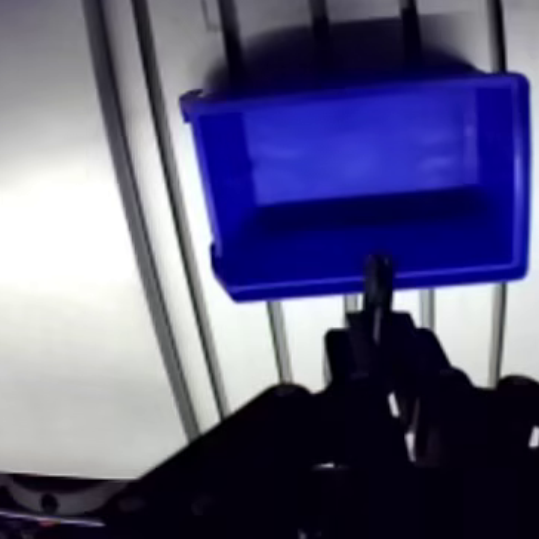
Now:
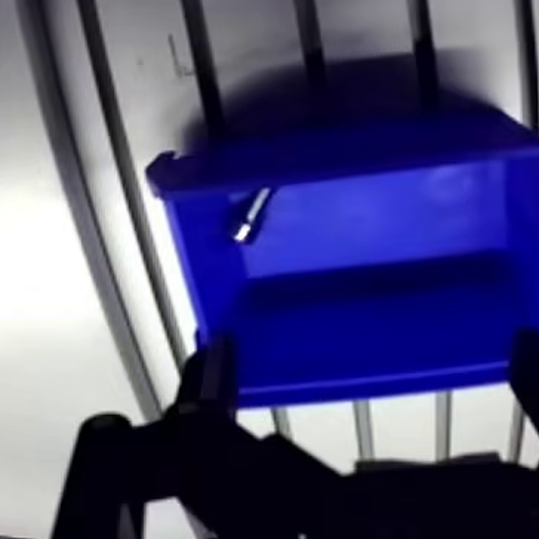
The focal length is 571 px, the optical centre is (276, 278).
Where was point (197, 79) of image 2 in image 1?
[223, 33]
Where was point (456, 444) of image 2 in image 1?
hidden
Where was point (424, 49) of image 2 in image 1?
[409, 14]
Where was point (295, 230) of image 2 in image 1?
[298, 162]
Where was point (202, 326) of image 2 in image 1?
[216, 239]
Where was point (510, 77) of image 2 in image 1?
[481, 40]
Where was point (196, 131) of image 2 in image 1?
[219, 76]
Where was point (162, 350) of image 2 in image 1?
[176, 272]
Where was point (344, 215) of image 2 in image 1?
[340, 151]
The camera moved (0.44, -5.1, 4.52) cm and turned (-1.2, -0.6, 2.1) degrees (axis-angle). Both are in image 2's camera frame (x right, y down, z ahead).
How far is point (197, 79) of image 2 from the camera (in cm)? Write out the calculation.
In image 1: (223, 33)
Lens distortion: too large to triangulate
Depth by eye ~ 25.0 cm
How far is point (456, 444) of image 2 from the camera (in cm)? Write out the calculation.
In image 1: hidden, so can't triangulate
Depth by eye ~ 33.9 cm
